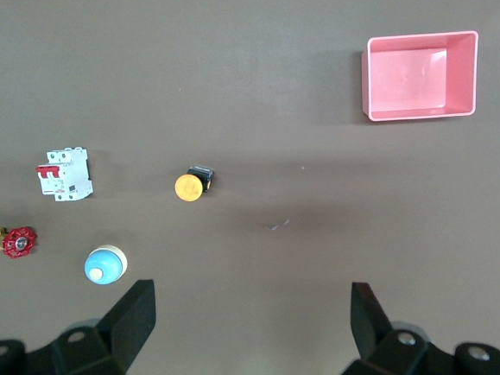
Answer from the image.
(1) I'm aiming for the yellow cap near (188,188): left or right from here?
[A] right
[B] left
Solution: [B] left
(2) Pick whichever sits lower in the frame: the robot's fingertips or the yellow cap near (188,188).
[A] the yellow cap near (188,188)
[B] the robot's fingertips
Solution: [B] the robot's fingertips
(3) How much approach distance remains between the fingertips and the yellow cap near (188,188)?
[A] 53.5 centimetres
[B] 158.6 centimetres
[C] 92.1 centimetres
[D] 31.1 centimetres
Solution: [D] 31.1 centimetres
